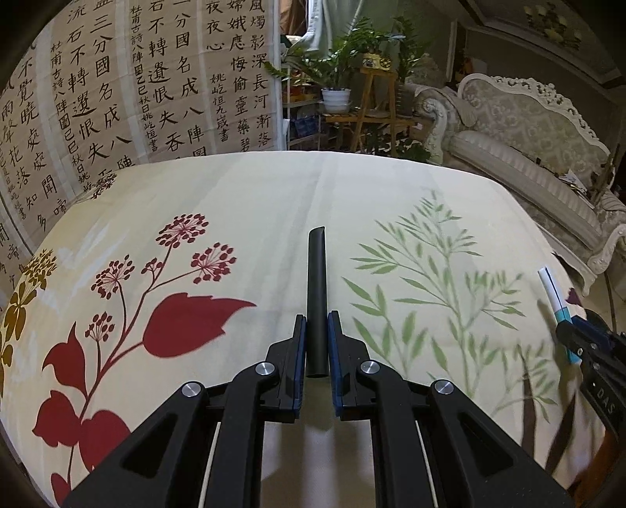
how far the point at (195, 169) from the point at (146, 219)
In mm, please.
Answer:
124 mm.
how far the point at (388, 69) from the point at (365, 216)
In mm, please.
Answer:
1239 mm.
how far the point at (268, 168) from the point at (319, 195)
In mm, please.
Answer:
96 mm.
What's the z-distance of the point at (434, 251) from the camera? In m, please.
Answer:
0.197 m.
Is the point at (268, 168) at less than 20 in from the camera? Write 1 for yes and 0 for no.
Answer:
1
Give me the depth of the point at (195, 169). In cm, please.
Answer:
31.1 cm.
